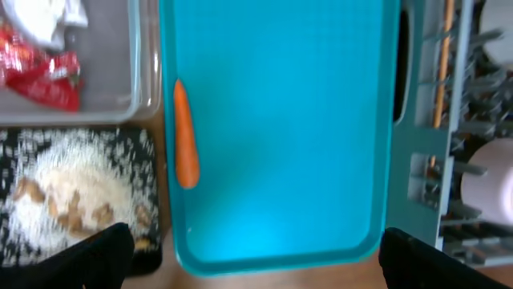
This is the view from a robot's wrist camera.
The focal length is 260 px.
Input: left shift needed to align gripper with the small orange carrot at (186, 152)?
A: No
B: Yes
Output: B
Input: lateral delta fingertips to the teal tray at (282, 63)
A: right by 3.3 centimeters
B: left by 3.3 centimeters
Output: A
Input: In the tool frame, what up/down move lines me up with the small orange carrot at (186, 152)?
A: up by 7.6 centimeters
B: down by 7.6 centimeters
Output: B
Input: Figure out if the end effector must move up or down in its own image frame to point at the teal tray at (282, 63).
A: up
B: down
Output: A
